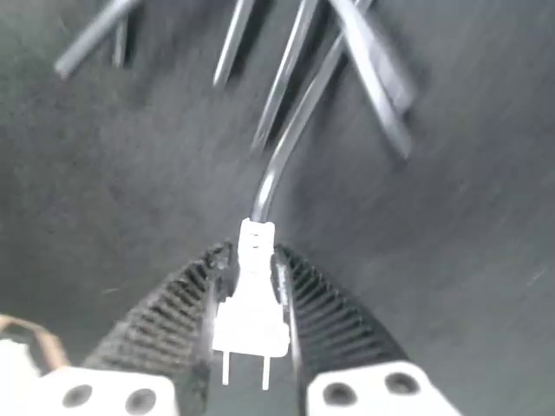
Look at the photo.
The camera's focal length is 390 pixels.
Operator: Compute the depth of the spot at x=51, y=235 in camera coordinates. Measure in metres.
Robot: 0.162
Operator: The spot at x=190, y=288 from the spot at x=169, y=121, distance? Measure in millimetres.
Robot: 63
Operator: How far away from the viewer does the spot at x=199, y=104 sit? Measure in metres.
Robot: 0.134
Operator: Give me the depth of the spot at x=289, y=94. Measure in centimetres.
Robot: 13.1
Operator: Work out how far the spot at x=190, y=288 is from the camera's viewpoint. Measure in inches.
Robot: 4.1
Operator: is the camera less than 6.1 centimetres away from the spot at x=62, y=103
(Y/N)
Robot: N.
